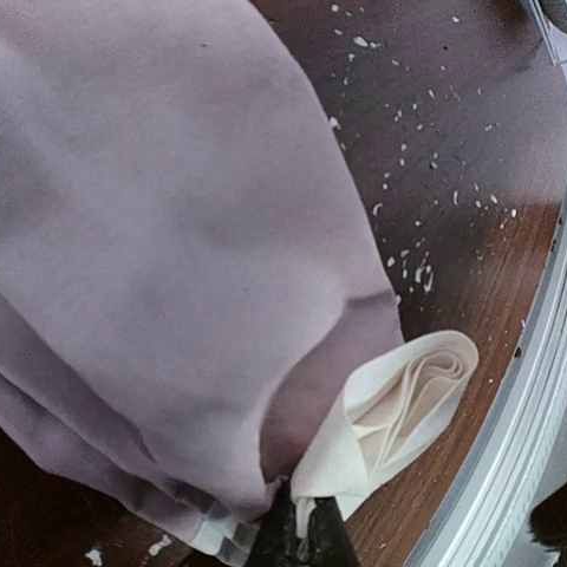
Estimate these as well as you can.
The side of the gripper that the cloth at [150, 284] is on is the left.
